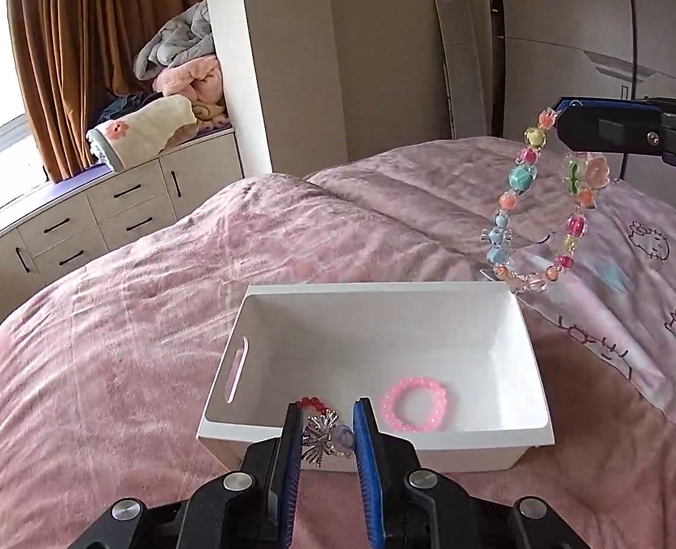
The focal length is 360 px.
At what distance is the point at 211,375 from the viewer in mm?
412

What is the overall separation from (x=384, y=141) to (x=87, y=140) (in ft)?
5.053

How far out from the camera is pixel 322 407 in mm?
375

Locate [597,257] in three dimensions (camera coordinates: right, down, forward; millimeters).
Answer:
(501, -50, 573)

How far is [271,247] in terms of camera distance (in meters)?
0.598

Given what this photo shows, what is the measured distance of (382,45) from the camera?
61.02 inches

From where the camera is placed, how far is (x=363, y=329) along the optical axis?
408 mm

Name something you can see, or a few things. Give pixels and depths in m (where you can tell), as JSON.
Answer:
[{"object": "white bin", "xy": [501, 362], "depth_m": 0.371}, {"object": "cartoon-cat sheet", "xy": [673, 269]}, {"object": "pink blanket", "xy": [112, 387], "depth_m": 0.397}, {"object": "pink bracelet", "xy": [416, 403]}, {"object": "silver spiky charm", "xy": [319, 440], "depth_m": 0.112}, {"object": "multicoloured bead bracelet", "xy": [513, 193]}]

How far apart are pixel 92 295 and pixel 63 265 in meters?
1.060

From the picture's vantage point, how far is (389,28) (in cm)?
152.8

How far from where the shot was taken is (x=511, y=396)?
1.067ft

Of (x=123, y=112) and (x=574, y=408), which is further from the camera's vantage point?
(x=123, y=112)

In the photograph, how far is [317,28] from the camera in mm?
1231

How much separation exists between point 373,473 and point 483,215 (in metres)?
0.737

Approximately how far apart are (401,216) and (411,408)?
1.412 ft

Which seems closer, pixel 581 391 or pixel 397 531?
pixel 397 531

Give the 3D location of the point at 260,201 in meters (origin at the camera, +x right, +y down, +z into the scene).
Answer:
(-0.151, -0.146, 0.699)

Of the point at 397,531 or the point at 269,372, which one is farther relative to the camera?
the point at 269,372
